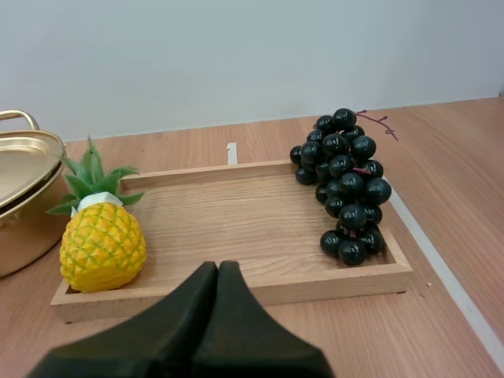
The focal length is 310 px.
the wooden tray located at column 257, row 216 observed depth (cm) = 29
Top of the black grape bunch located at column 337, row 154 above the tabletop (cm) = 8
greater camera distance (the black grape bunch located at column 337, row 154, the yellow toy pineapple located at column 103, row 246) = black grape bunch
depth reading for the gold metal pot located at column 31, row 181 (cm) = 25
